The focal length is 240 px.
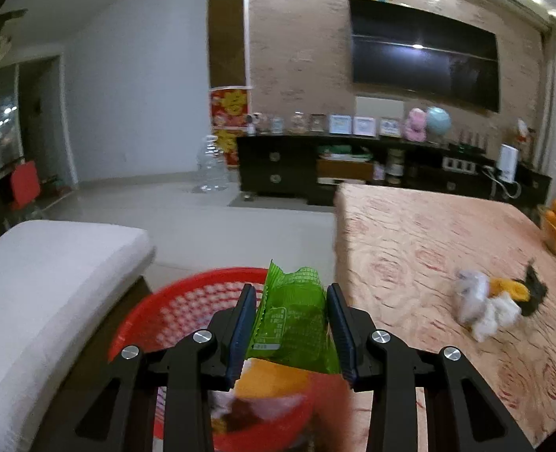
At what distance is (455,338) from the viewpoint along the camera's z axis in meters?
0.218

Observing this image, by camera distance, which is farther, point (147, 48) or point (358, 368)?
point (147, 48)

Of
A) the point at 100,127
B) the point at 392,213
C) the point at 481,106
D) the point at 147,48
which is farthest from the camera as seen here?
the point at 100,127

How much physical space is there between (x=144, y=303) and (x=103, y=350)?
0.264 metres

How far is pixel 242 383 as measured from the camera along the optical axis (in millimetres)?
209

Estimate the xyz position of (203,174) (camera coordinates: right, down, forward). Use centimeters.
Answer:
(-58.1, -40.2, 182.1)

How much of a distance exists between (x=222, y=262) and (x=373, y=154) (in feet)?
3.686

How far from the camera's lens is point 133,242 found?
1.416 ft

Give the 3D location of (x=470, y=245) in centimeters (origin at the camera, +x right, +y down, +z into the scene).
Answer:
(39.2, 3.8, 38.6)

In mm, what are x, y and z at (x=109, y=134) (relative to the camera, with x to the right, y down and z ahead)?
(-1870, -1012, 2097)

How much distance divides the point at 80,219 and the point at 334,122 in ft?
7.254

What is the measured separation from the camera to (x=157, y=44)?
1561mm

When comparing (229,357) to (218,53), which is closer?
(229,357)

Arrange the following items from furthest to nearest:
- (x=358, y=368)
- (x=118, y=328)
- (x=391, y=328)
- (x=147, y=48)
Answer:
(x=147, y=48), (x=118, y=328), (x=391, y=328), (x=358, y=368)

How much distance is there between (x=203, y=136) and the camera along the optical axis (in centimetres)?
192.6

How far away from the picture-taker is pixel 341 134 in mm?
1341

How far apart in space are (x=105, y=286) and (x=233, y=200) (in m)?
1.354

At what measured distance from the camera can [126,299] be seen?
0.422 meters

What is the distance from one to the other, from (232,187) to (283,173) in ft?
1.859

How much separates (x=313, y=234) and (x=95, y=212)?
1889mm

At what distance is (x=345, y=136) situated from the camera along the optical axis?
4.271ft

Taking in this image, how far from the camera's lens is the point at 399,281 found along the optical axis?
0.323m
